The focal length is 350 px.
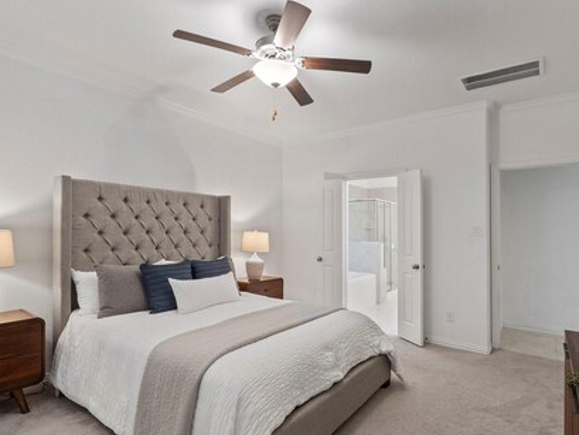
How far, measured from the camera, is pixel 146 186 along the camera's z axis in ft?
12.0

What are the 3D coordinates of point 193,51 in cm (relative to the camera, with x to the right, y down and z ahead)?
(-72, -125, 282)

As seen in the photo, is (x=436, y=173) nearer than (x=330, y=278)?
Yes

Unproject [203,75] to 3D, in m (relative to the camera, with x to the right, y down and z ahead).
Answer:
(-0.74, -1.23, 3.23)

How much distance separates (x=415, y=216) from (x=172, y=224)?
2.62 meters

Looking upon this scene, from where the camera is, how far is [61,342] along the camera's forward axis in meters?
2.71

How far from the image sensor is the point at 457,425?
2173 millimetres

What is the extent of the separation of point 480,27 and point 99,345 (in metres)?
3.29

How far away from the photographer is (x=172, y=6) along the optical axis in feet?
7.54

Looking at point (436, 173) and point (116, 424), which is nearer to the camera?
point (116, 424)

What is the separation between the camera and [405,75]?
10.2 feet

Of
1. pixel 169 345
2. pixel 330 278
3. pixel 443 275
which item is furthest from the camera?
pixel 330 278

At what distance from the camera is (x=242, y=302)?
10.1 ft

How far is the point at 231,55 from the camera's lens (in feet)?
9.39

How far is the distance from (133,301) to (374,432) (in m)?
1.99

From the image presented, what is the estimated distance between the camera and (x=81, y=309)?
2804 mm

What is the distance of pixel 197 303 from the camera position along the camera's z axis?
2812mm

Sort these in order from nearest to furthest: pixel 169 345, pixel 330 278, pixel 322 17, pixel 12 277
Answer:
pixel 169 345 → pixel 322 17 → pixel 12 277 → pixel 330 278

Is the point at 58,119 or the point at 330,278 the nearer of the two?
the point at 58,119

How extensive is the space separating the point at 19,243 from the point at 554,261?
5.53 m

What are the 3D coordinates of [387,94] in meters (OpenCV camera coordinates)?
(0.98, -1.20, 3.52)

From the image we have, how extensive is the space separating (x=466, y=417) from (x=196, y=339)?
1.88 m

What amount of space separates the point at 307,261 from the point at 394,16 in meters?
3.34
